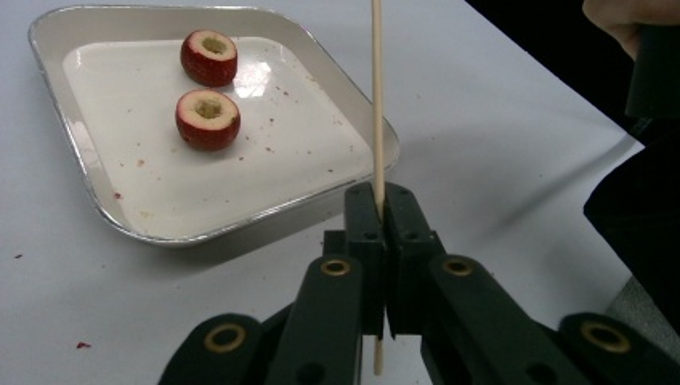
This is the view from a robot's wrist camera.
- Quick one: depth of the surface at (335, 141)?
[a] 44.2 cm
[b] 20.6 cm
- b
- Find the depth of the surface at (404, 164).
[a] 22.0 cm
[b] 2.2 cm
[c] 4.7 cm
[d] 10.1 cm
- a
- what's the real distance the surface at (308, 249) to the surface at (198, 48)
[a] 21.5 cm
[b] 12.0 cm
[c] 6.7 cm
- b
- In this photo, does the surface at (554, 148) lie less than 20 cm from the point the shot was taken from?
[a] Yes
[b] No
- b
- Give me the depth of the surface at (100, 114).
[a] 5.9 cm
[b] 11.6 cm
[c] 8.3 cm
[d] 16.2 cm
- d
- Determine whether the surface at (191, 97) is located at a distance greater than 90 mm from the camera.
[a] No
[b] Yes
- b
